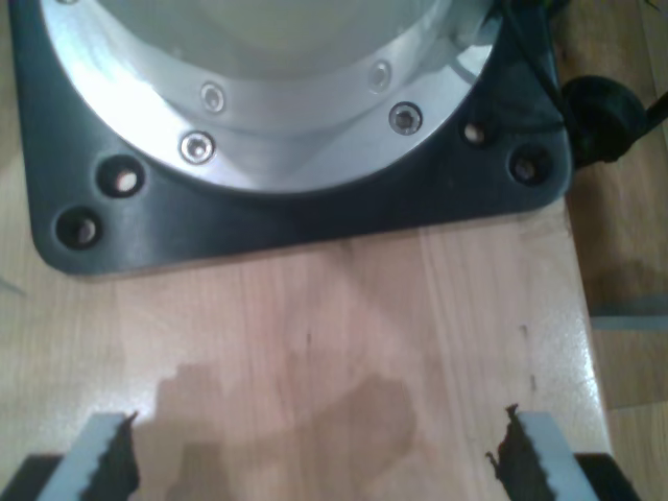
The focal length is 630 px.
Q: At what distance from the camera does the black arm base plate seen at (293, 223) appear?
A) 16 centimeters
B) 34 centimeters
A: A)
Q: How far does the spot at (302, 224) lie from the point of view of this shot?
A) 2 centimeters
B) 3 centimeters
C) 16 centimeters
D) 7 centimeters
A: C)
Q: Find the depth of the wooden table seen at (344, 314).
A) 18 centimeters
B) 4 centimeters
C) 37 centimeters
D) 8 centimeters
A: A)
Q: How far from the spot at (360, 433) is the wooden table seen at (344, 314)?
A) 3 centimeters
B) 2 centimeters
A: A)
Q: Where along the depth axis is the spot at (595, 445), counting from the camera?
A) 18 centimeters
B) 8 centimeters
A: A)
